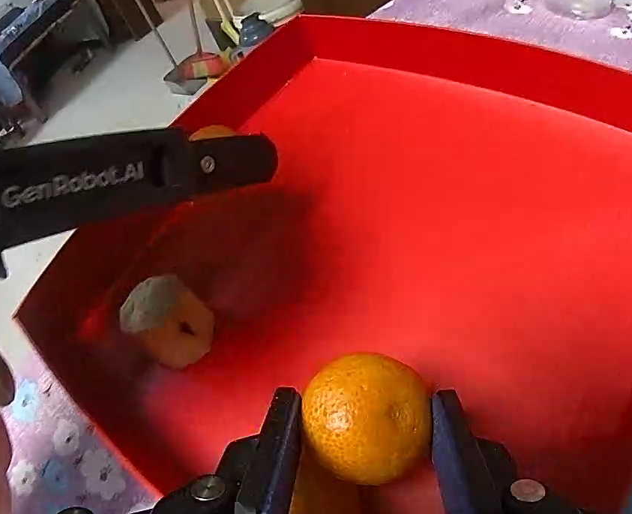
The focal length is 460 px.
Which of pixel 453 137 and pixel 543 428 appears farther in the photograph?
pixel 453 137

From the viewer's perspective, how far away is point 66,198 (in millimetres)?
85

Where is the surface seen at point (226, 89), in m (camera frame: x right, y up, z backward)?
(-0.051, 0.093, -0.242)

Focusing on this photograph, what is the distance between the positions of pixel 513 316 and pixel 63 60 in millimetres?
4176

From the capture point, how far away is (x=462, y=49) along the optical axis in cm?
21.1

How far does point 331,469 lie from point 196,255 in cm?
13.2

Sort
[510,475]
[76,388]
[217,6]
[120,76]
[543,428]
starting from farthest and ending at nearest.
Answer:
1. [120,76]
2. [217,6]
3. [76,388]
4. [543,428]
5. [510,475]

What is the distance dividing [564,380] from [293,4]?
5.884ft

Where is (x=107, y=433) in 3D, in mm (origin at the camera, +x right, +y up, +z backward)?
(-74, -59, -140)

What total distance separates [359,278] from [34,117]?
11.756 ft

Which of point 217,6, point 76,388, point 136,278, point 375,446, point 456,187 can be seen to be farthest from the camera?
point 217,6

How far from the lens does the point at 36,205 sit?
80mm

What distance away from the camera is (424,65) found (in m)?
0.234

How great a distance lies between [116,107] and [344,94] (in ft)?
8.471

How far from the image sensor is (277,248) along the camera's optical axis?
0.200 metres

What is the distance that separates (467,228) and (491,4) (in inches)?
8.80

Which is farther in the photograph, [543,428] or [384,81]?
[384,81]

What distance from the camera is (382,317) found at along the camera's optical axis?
16.6 centimetres

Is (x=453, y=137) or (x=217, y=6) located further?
(x=217, y=6)

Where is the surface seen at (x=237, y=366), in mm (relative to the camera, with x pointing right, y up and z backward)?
(-31, -42, -173)

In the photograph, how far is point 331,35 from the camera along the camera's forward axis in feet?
0.847

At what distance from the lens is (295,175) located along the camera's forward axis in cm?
22.3

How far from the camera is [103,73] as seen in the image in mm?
2955
